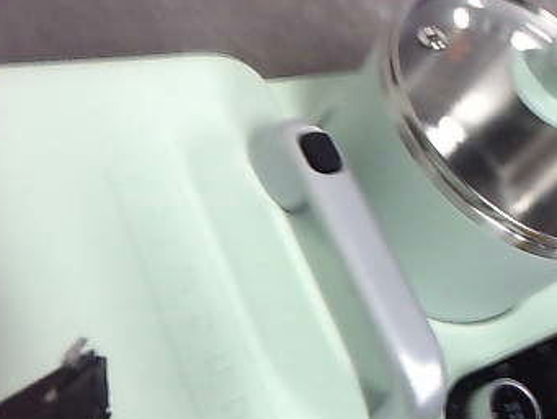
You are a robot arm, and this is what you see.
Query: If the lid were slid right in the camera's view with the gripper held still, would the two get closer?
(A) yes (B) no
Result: B
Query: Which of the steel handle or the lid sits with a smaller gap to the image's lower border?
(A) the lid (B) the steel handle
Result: B
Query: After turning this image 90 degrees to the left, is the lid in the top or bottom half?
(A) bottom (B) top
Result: B
